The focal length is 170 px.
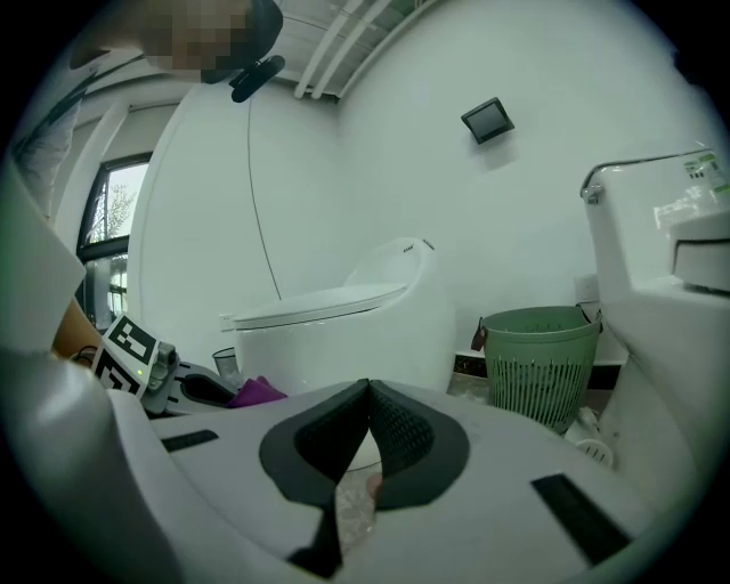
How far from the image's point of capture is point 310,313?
272 millimetres

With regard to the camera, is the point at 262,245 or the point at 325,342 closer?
the point at 325,342

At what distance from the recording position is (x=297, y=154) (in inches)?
43.96

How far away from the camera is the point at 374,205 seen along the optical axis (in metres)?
1.120

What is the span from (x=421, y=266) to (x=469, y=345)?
1.765ft

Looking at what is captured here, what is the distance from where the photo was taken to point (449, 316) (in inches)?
18.28

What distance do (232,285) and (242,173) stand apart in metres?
0.784

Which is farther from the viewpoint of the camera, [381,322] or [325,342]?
[381,322]

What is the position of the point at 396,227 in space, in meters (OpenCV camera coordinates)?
(0.174, -0.400, 0.995)

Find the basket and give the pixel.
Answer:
(540, 358)

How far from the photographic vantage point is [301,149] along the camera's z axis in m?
1.141

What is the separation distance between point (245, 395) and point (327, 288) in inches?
40.30

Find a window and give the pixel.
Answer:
(107,229)

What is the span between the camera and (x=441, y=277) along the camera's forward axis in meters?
0.466

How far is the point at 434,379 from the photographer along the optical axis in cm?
41.2

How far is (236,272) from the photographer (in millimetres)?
861

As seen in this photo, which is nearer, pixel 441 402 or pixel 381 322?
pixel 441 402

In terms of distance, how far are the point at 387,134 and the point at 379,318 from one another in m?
1.289

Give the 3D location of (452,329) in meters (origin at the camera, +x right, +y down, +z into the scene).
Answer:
(0.249, 0.105, 0.470)
